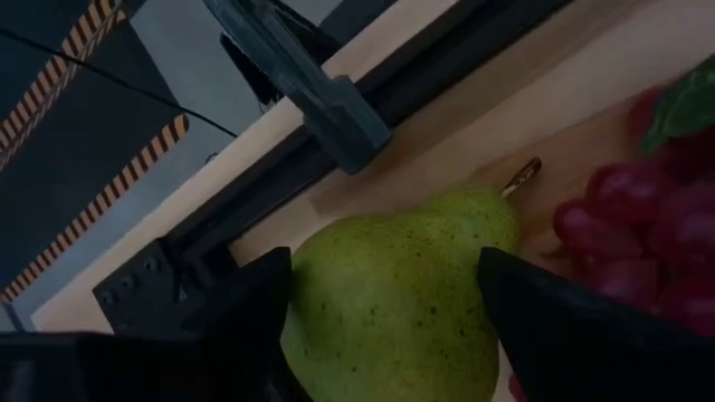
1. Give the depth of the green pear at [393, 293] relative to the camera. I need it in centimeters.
9.3
